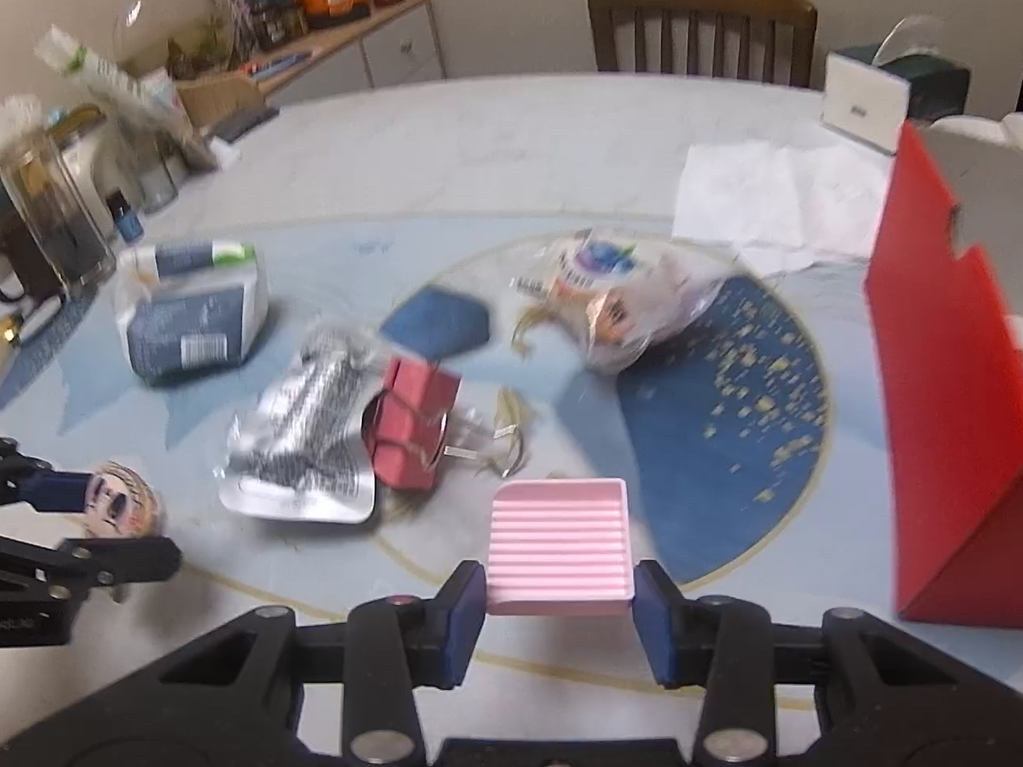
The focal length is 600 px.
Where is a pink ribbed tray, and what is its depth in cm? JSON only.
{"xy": [560, 544], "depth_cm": 15.8}
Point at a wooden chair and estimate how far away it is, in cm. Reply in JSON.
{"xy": [697, 30], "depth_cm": 98.1}
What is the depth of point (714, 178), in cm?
39.7
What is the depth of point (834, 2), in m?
0.856
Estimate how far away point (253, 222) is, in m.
0.455
